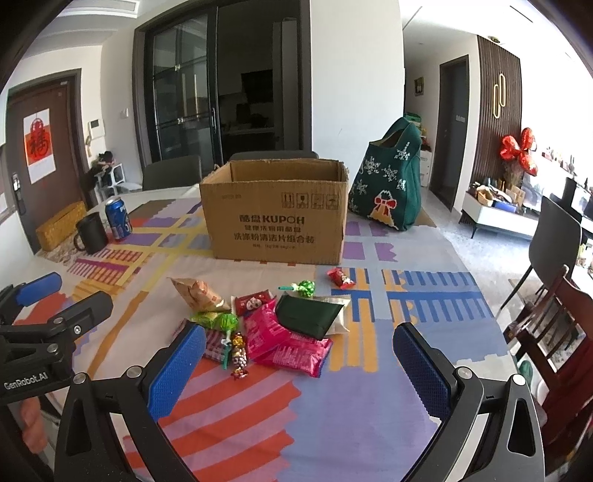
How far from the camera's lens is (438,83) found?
7.230 feet

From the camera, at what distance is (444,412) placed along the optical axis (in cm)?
5.1

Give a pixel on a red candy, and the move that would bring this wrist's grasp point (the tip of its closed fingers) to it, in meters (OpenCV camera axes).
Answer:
(340,278), offset (0.061, -0.001, 0.215)

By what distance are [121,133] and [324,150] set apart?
191.7 cm

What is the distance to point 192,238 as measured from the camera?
1.591ft

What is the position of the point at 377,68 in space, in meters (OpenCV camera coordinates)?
(0.492, -1.184, 1.019)

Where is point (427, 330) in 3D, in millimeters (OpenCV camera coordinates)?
(177, 103, 269)

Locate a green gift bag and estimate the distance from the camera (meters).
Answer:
(390, 181), 0.445 meters

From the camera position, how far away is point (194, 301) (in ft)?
0.86

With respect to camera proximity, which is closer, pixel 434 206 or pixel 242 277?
pixel 242 277

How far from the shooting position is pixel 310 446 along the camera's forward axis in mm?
161

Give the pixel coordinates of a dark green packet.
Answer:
(307, 314)

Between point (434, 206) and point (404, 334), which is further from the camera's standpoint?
point (434, 206)

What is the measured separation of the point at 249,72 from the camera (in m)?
2.70

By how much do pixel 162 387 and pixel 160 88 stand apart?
7.455 feet

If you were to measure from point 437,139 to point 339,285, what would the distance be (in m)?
3.57

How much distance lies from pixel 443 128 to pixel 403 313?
11.864 ft

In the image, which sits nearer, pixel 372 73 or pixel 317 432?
pixel 317 432

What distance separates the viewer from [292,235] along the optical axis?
36.1cm

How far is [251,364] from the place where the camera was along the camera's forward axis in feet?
0.79
